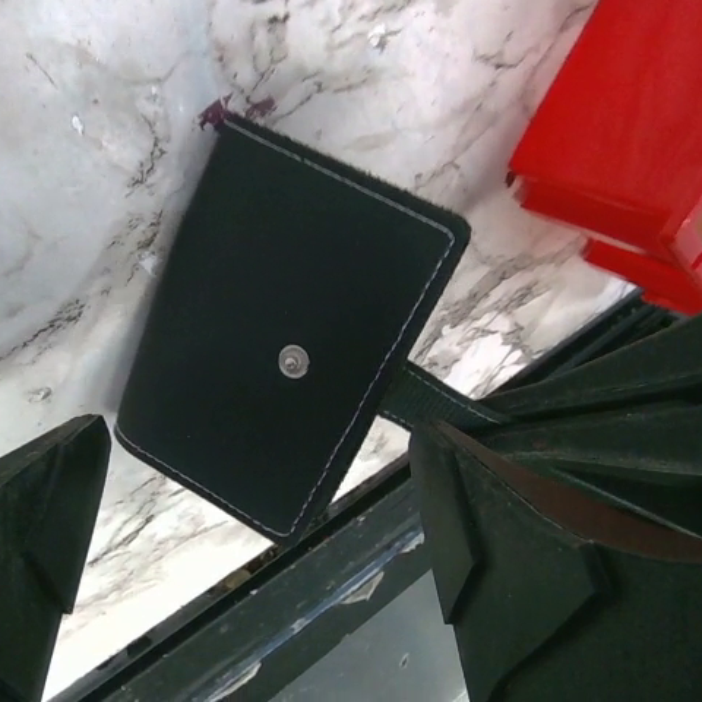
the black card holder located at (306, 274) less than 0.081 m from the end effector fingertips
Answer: Yes
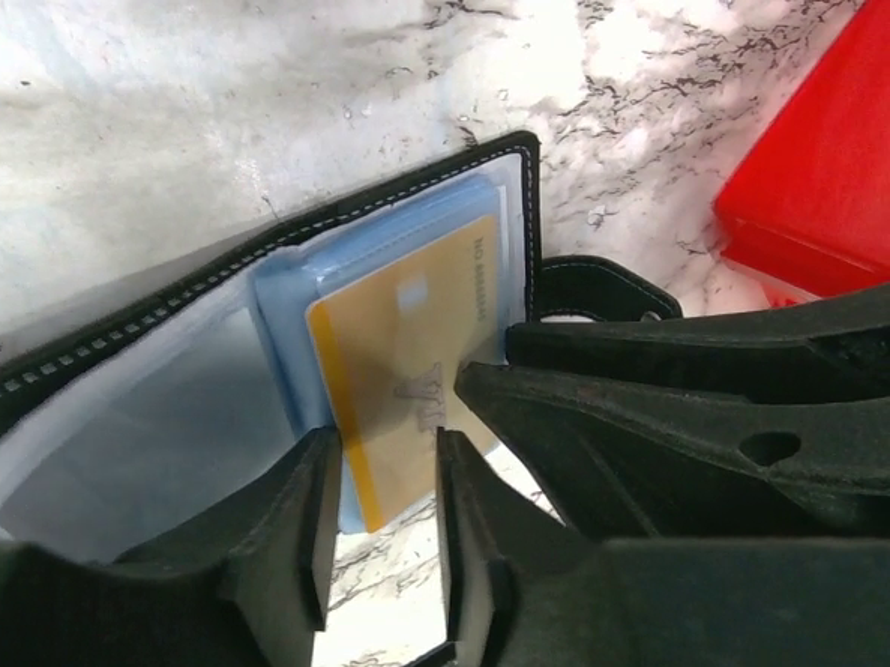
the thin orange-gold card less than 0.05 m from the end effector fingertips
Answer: Yes
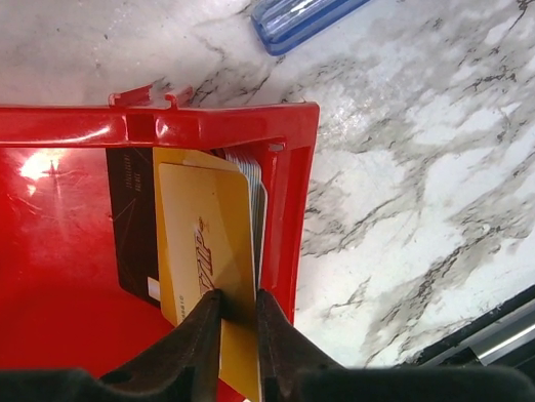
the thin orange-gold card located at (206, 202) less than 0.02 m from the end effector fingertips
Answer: No
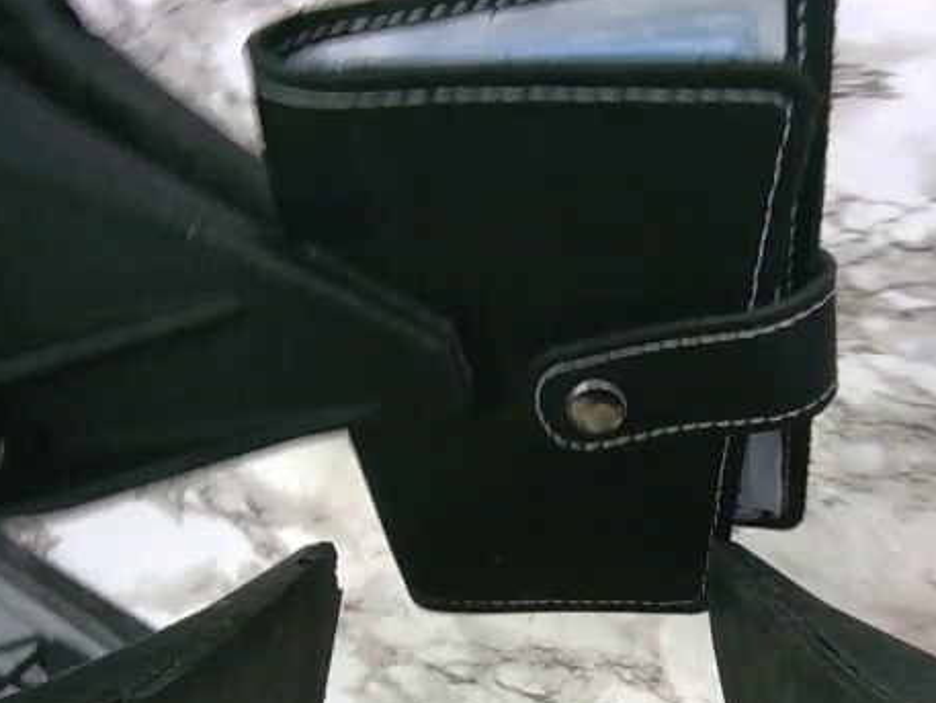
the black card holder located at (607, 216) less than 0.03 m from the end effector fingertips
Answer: No
